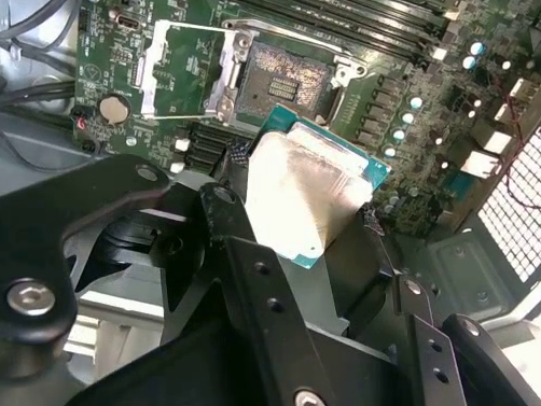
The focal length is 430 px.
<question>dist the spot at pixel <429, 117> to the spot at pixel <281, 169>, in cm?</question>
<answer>The distance is about 21.7 cm.</answer>
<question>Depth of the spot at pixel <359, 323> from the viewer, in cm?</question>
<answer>The depth is 11.6 cm.</answer>
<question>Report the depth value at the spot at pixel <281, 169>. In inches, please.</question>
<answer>5.5 in or so.</answer>
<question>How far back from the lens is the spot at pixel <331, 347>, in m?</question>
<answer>0.084 m, roughly.</answer>
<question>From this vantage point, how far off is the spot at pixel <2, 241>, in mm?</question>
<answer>It's about 67 mm away.</answer>
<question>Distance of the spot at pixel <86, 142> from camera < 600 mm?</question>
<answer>yes</answer>
